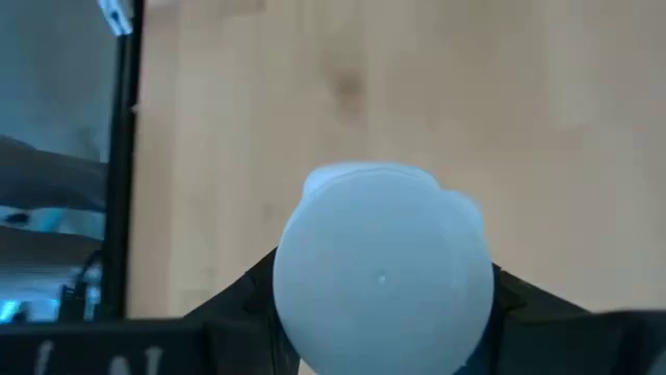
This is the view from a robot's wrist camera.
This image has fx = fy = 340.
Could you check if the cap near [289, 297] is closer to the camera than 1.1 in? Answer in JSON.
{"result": false}

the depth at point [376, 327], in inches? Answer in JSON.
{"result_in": 2.5}

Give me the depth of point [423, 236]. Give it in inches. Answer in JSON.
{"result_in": 2.6}

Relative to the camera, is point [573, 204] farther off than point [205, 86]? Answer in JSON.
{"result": false}

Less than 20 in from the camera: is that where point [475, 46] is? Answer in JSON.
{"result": true}

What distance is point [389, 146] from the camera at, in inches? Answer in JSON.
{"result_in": 10.9}

